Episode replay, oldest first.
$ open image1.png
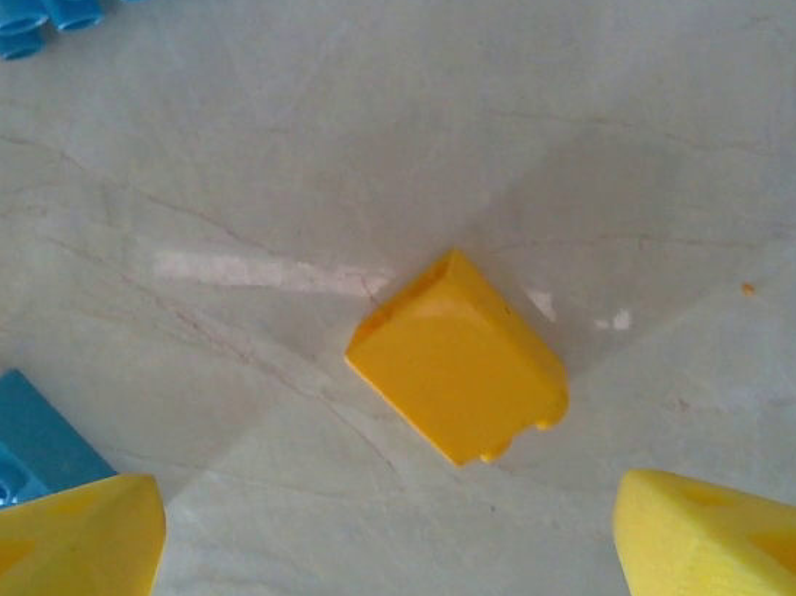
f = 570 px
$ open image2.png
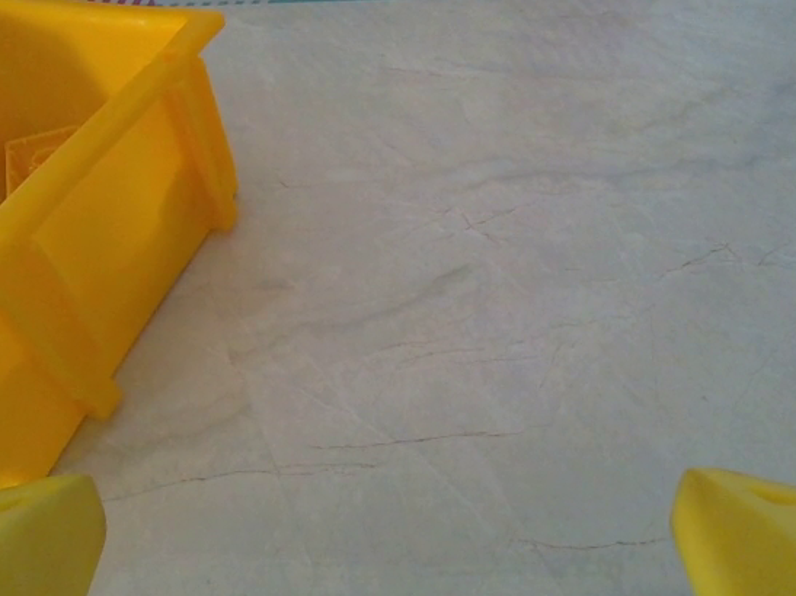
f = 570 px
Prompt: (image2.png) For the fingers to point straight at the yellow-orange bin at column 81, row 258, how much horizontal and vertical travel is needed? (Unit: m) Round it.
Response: Left by 0.09 meters, up by 0.01 meters

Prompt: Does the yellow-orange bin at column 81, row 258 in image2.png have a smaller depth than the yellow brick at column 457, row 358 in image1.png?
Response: Nope

